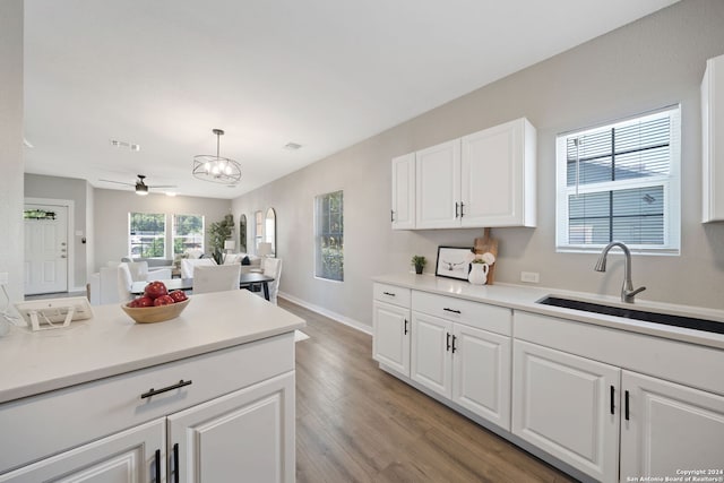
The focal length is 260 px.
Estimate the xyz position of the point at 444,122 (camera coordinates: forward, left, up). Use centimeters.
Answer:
(276, -85, 124)

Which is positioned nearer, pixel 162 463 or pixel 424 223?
pixel 162 463

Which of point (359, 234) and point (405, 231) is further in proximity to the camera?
point (359, 234)

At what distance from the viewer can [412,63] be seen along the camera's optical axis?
214 cm

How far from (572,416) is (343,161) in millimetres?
3739

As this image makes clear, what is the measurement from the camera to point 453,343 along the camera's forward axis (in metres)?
1.95

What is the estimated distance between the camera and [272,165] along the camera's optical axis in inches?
197

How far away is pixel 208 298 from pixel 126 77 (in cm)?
217

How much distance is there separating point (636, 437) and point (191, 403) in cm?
192

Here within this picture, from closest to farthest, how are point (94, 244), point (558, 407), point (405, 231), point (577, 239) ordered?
point (558, 407)
point (577, 239)
point (405, 231)
point (94, 244)

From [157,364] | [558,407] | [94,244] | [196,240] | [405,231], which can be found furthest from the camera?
[196,240]

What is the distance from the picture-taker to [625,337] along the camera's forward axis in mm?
1256

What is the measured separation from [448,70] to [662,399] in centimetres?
245

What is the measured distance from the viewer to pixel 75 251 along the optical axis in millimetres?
6246

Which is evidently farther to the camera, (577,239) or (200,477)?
(577,239)

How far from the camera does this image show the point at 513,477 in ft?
4.80

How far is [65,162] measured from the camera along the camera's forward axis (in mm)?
4820

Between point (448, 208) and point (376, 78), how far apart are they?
1.31 meters

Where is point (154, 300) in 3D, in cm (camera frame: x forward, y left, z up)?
(117, 92, -26)

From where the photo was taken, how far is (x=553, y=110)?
202 cm

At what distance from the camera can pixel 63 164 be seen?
196 inches

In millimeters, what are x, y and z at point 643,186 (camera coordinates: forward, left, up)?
(1712, -1816, 358)

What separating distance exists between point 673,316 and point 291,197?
5.37 metres
